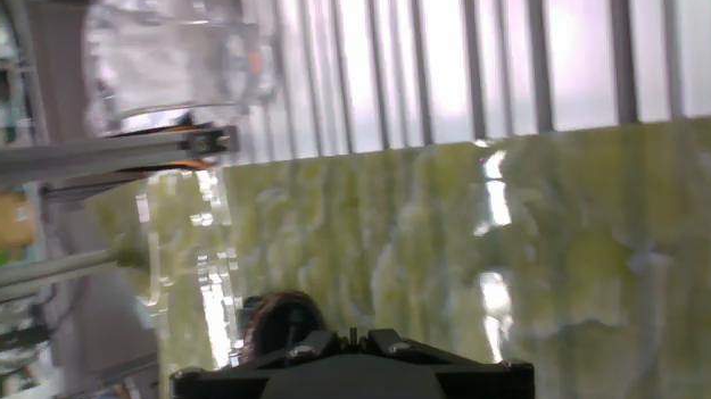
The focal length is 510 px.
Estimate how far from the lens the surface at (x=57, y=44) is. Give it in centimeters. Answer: roughly 158.8 centimeters
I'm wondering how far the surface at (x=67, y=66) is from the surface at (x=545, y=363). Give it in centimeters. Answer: roughly 173.3 centimeters
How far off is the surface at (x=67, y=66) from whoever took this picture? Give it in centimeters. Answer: roughly 160.6 centimeters
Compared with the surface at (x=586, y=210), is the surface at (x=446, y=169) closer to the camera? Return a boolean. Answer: false
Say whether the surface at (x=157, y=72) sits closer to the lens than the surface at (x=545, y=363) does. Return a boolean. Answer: false
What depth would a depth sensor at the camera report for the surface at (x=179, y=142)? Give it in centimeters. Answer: roughly 53.5 centimeters
